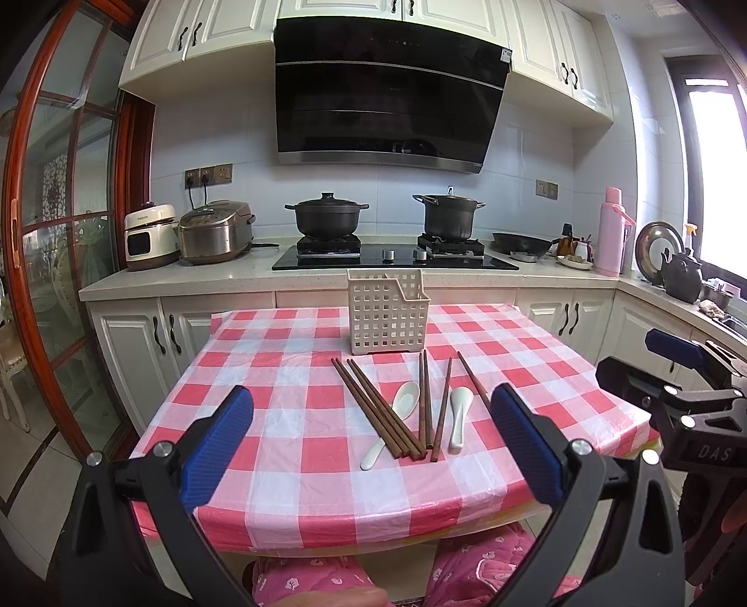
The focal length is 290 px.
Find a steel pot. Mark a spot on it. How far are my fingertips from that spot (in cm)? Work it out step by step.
Where the fingertips would meet: pixel (371, 382), depth ≈ 13.1 cm
Steel pot: pixel (327, 218), depth ≈ 90.8 cm
Forward = object depth - fingertip depth = 90.8 - 13.1 = 77.7 cm
Right of the fingertips ≈ -14.5 cm
Down from the fingertips ≈ -32.7 cm
Distance = √(forward² + right² + down²) = √(77.7² + (-14.5)² + (-32.7)²) = 85.5 cm
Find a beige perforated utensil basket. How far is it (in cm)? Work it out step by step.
Location: (387, 304)
Opposite edges: (348, 312), (427, 310)
Size in the image = √((427 - 348)² + (312 - 310)²) = 79 px
Actual size ≈ 14.4 cm
Depth = focal length · actual size / size in the image = 290 · 14.4 / 79 = 52.9 cm
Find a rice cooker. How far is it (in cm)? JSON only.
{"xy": [151, 245], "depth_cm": 83.0}
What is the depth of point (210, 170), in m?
1.087
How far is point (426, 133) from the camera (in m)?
1.027
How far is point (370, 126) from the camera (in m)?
0.988
